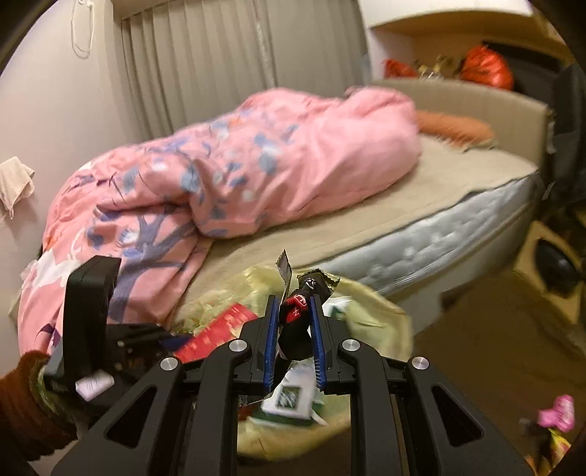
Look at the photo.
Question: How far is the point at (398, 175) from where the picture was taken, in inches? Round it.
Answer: Approximately 17 inches.

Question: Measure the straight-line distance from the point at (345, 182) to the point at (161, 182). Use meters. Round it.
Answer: Approximately 0.29 meters.

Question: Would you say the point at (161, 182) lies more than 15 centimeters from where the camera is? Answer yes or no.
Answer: Yes.

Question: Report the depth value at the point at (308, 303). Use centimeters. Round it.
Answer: Approximately 11 centimeters.

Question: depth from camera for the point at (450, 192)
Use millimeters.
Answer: Approximately 405 millimeters.

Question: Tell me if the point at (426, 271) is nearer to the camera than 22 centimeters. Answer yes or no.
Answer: No.

